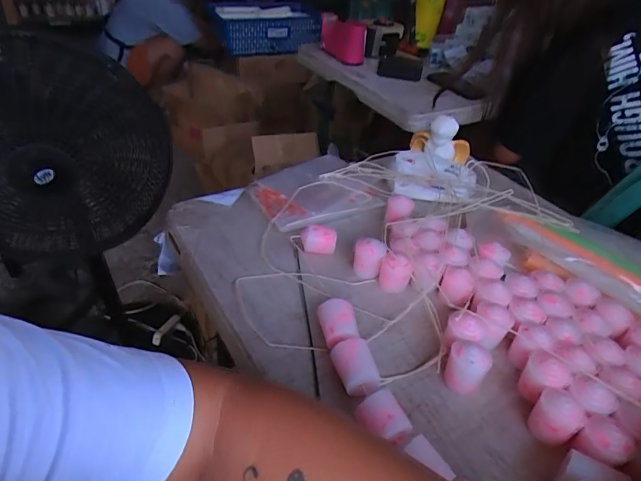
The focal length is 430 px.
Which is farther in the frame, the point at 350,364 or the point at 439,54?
the point at 439,54

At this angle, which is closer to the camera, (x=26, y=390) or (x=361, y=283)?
(x=26, y=390)

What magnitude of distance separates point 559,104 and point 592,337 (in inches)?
31.48

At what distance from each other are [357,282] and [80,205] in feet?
2.194

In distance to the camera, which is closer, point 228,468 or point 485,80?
point 228,468

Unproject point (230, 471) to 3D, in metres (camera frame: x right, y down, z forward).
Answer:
(-0.051, 0.130, 0.243)

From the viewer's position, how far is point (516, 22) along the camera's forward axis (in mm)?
1073

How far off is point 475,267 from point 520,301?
6.3 centimetres

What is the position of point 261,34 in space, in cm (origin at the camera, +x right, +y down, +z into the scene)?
(-28.9, -100.5, 210.6)

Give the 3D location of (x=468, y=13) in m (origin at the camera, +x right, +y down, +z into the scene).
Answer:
(0.461, -0.706, 1.342)

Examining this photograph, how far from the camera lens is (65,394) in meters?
0.200

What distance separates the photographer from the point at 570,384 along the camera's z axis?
39.6 cm

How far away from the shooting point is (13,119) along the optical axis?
76.9cm

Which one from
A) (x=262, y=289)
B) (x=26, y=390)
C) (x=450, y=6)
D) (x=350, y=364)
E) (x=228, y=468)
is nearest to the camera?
(x=26, y=390)

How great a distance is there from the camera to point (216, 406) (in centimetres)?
25.5

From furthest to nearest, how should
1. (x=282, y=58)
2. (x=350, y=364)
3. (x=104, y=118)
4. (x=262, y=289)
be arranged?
1. (x=282, y=58)
2. (x=104, y=118)
3. (x=262, y=289)
4. (x=350, y=364)

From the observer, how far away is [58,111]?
73.1 centimetres

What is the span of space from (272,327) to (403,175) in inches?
13.90

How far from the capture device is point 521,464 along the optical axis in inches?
14.51

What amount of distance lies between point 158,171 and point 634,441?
861mm

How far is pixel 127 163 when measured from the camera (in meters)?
0.814

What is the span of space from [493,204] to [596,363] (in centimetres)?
25.0

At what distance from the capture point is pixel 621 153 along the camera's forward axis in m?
0.966
